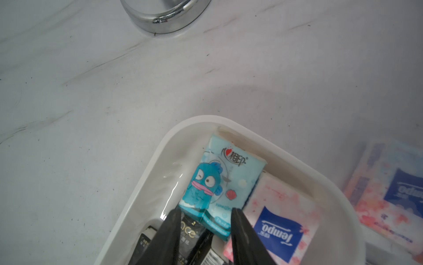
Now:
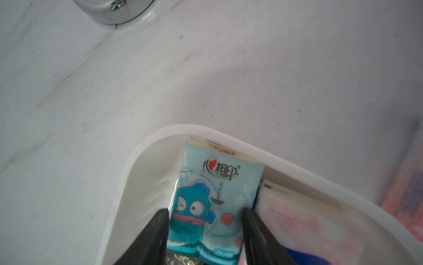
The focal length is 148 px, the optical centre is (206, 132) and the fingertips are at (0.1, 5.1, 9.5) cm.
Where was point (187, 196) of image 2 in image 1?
[205, 170]
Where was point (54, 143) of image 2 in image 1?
[73, 119]
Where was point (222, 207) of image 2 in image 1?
[229, 184]
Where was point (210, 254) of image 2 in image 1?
[211, 220]
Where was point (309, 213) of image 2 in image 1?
[293, 192]
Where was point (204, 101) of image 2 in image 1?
[219, 106]
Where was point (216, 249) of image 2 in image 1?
[217, 217]
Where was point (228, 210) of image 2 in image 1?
[232, 187]
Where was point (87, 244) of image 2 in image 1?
[87, 217]
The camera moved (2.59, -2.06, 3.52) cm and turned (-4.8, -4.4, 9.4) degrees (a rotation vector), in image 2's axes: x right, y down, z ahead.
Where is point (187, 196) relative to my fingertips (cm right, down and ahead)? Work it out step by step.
Same point in image 1: (205, 170)
Lens distortion: small
With the camera's turn undone = (205, 170) rotated by (4.8, 4.4, -9.4) degrees = (221, 156)
Disparity in y = 156 - 196 = -40 px
Pixels from centre = 156 - 132 = 24 px
Depth = (focal length * move down - pixels from centre * move ahead) / disparity = (148 * (-2.06) - 24 * 3.52) / (-40) = (-304.88 - 84.48) / (-40) = -389.36 / (-40) = 9.7 cm
Right of the camera ≈ -1.2 cm
Down from the camera ≈ 3.9 cm
From the fingertips = (right, down, depth) - fingertips = (-1.2, 3.9, 9.7) - (0.1, 5.1, 9.5) = (-1.3, -1.2, 0.2) cm
If I closed now, would that point be between the fingertips? maybe
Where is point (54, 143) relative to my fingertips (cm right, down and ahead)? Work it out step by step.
Same point in image 1: (73, 119)
Lens distortion: small
With the camera's turn undone = (73, 119) rotated by (4.8, 4.4, -9.4) degrees = (90, 127)
Disparity in x = 90 - 54 = 36 px
Pixels from centre = 90 - 206 = -116 px
Depth = (focal length * move right - pixels from centre * move ahead) / disparity = (148 * 2.59 - (-116) * 3.52) / 36 = (383.32 - (-408.32)) / 36 = 791.64 / 36 = 22.0 cm
Right of the camera = (x - centre x) * depth / focal length = (54 - 206) * 22.0 / 148 = -22.6 cm
Down from the camera = (y - centre y) * depth / focal length = (143 - 132) * 22.0 / 148 = 1.6 cm
From the fingertips = (right, down, depth) - fingertips = (-22.6, 1.6, 22.0) - (0.1, 5.1, 9.5) = (-22.7, -3.5, 12.5) cm
If I closed now, would that point be between the fingertips? no
